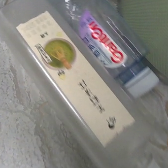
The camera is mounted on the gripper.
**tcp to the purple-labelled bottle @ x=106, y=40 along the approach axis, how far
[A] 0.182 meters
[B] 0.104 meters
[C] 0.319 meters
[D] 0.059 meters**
[B]

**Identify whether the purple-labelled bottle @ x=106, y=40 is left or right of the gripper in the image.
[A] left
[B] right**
[B]

